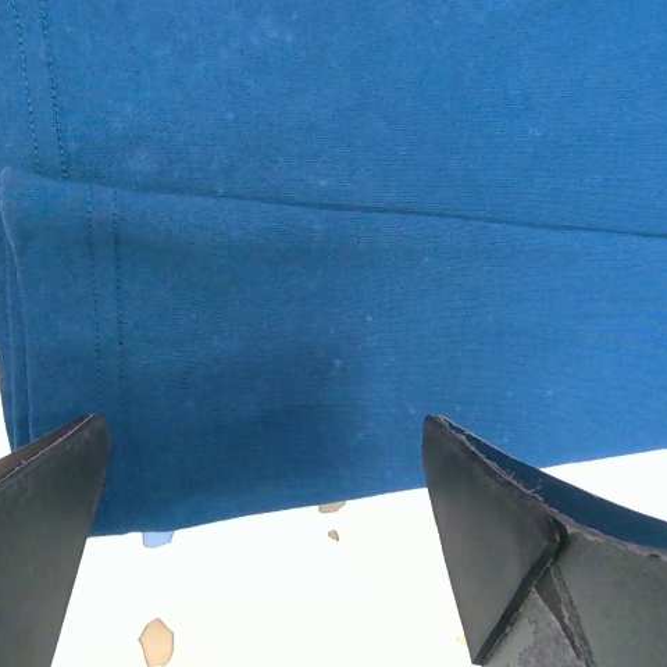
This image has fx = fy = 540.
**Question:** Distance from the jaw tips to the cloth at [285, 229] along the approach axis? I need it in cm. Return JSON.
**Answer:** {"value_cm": 5.3}

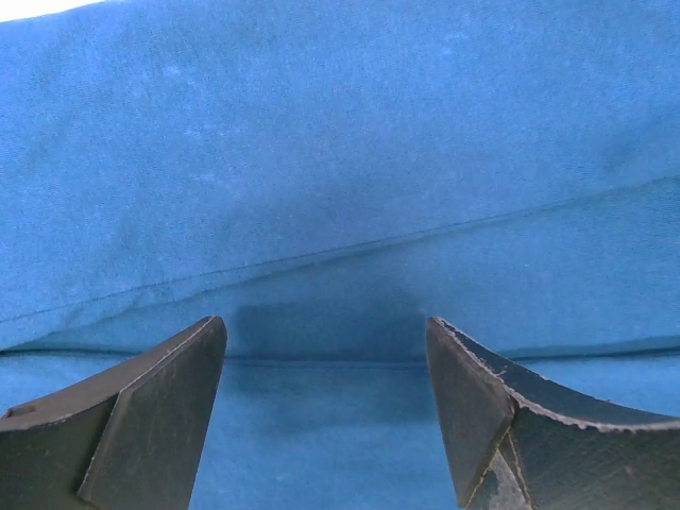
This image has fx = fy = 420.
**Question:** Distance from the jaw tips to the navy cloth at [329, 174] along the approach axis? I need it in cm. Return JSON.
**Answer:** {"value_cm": 4.3}

